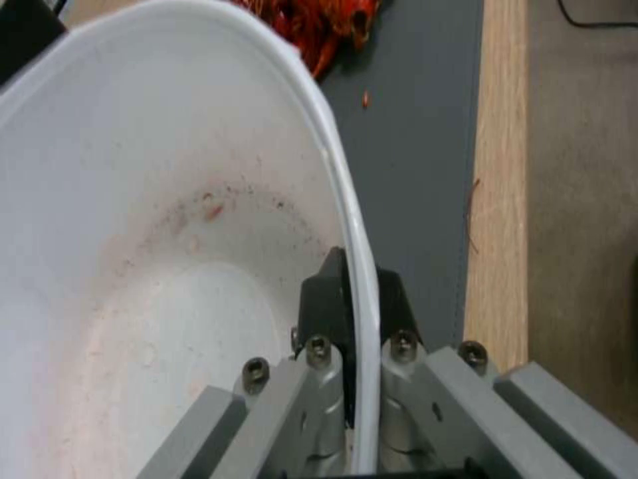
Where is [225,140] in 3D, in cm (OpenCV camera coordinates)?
(-5.7, -4.6, 19.7)

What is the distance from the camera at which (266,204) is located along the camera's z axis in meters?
0.20

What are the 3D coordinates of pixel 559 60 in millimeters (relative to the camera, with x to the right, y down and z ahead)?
(766, -434, 1023)

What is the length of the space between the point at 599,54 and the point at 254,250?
50.02 inches

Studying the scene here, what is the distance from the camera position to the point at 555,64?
1023 millimetres

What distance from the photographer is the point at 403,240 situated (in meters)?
0.20

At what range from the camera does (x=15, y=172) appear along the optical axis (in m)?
0.19

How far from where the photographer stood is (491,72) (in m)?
0.22

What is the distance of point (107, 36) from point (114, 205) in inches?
3.30

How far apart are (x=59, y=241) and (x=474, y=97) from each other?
28.5 cm

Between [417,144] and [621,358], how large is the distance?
0.84 metres

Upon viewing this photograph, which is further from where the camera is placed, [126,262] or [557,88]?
[557,88]

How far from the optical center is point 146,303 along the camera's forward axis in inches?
8.97

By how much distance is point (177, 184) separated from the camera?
0.22 metres

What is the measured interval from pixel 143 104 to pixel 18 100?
6.8 cm

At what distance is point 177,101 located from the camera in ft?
0.64

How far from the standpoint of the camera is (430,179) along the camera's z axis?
0.666 feet

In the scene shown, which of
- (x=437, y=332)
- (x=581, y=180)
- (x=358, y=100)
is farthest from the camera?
(x=581, y=180)

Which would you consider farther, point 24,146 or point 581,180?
point 581,180

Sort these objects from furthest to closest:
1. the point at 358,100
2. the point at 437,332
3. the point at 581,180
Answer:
the point at 581,180, the point at 358,100, the point at 437,332

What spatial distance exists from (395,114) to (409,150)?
0.96 inches

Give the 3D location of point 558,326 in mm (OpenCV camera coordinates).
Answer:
(579, 154, 780)
